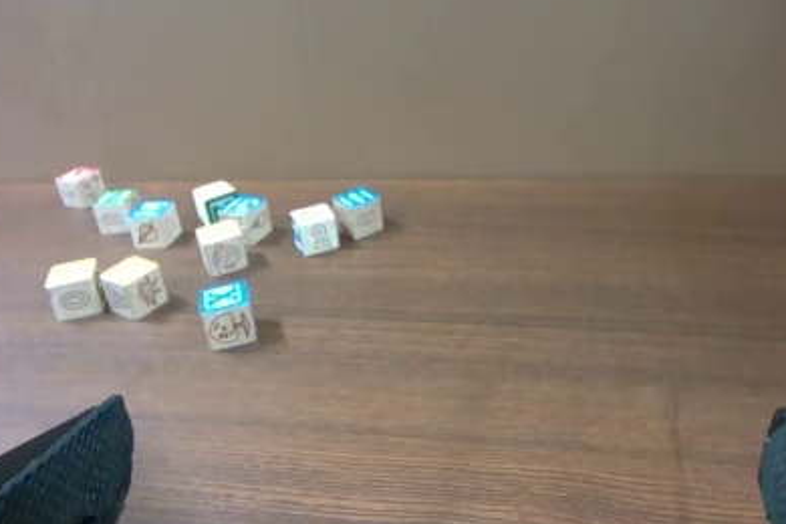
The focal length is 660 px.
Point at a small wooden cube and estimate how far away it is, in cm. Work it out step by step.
Position in the image: (134, 283)
Opposite edges: (109, 303), (159, 273)
Size in the image = √((159 − 109)² + (303 − 273)²) = 58 px
Physical size ≈ 4.0 cm
Depth = focal length × physical size ÷ size in the image = 660 × 4.0 ÷ 58 = 45.5 cm
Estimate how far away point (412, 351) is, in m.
0.404
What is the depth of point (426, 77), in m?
0.612
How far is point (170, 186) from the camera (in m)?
0.675
